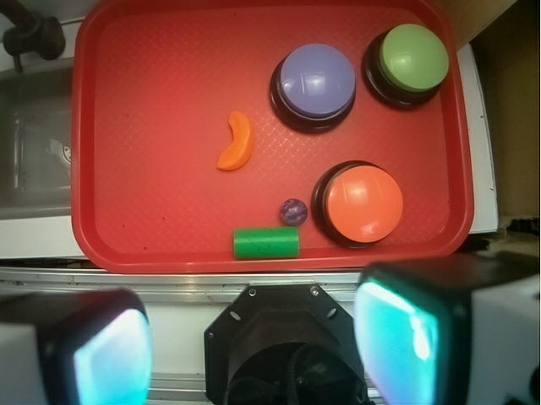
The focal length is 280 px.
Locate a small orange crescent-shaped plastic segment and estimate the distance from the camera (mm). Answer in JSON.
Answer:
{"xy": [236, 142], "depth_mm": 280}

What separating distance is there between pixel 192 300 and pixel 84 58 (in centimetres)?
27.9

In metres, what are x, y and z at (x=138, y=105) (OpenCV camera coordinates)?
(-0.125, -0.107, 0.287)

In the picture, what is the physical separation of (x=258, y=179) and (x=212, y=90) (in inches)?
4.15

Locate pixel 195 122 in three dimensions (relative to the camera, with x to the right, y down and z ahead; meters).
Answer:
(-0.063, -0.087, 0.287)

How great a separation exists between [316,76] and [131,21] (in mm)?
215

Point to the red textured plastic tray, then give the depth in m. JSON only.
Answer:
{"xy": [152, 84], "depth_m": 0.288}

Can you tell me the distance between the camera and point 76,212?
0.881ft

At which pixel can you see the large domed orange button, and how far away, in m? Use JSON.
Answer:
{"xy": [363, 203], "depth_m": 0.254}

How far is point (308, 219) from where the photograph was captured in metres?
0.285

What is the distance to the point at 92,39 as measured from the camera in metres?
0.286

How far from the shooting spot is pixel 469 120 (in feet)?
0.987

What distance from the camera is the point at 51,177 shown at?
0.282 meters

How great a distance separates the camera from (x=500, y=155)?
0.301m

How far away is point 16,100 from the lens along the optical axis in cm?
28.5

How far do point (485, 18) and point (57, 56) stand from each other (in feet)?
1.470

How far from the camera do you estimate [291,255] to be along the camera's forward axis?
267mm
